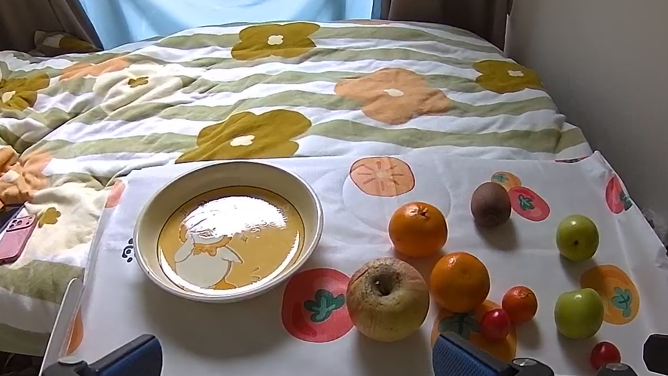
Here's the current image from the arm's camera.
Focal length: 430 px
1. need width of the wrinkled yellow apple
71 millimetres
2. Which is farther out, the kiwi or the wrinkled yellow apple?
the kiwi
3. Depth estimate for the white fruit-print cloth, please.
371 millimetres
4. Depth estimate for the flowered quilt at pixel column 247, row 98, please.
1016 millimetres
